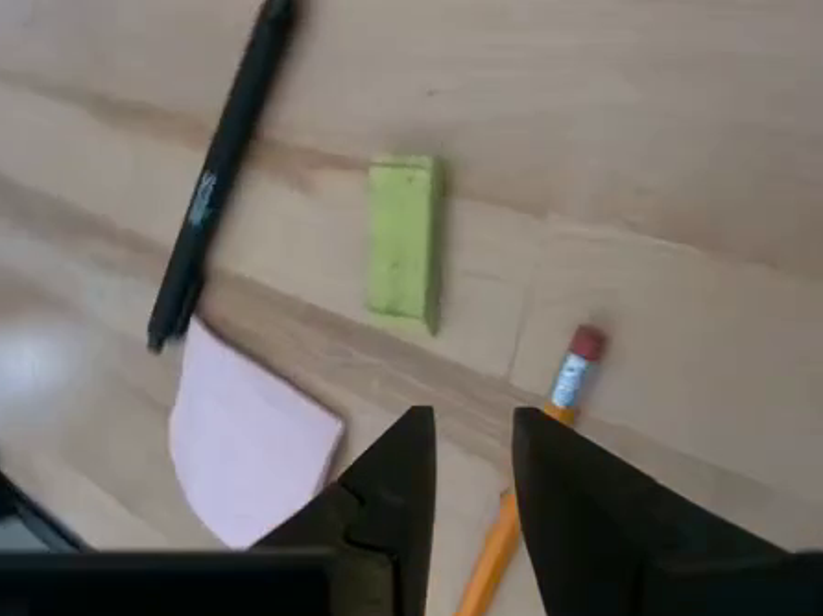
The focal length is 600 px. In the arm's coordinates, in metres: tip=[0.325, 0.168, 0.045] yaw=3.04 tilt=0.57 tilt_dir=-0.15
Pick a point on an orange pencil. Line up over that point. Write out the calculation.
Orange pencil: at (585, 351)
Going straight down, the gripper lands at: (566, 345)
Error right in the image ≈ 0.005 m
Error up in the image ≈ 0.000 m
Image right, in the arm's axes = (cos(yaw), sin(yaw)) = (cos(3.04), sin(3.04)) = (-0.995, 0.101)
Image up, in the arm's axes = (-sin(yaw), cos(yaw)) = (-0.101, -0.995)
Move = error right × image right + error up × image up = 0.005 × (-0.995, 0.101) + 0.000 × (-0.101, -0.995) = (-0.005, 0.001) m
Goal = tip + move = (0.325, 0.168) + (-0.005, 0.001) = (0.320, 0.169) m
Length of the move = √((-0.005)² + 0.001²) = 0.005 m
Lined up to begin with (within 0.02 m)? 0.005 < 0.02, so yes
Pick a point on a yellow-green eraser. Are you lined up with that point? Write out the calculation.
Yellow-green eraser: at (405, 176)
Going straight down, the gripper lands at: (566, 345)
Error right in the image ≈ -0.047 m
Error up in the image ≈ 0.038 m
Image right, in the arm's axes = (cos(yaw), sin(yaw)) = (cos(3.04), sin(3.04)) = (-0.995, 0.101)
Image up, in the arm's axes = (-sin(yaw), cos(yaw)) = (-0.101, -0.995)
Move = error right × image right + error up × image up = -0.047 × (-0.995, 0.101) + 0.038 × (-0.101, -0.995) = (0.043, -0.043) m
Goal = tip + move = (0.325, 0.168) + (0.043, -0.043) = (0.368, 0.125) m
Length of the move = √(0.043² + (-0.043)²) = 0.061 m
Lined up (within 0.02 m)? 0.061 ≥ 0.02, so no
